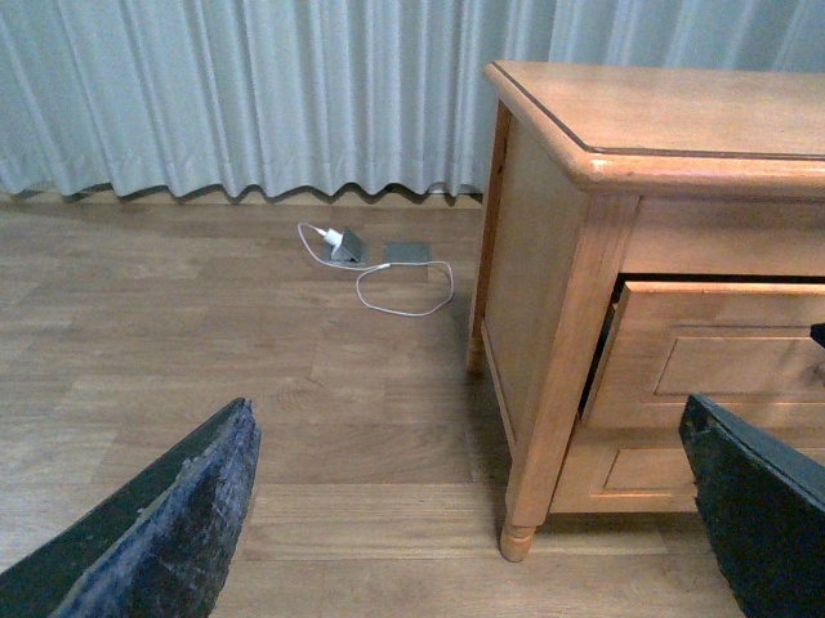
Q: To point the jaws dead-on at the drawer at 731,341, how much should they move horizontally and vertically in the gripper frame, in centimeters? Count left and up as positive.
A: (-25.8, -16.2)
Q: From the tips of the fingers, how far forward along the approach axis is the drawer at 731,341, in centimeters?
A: 28.1
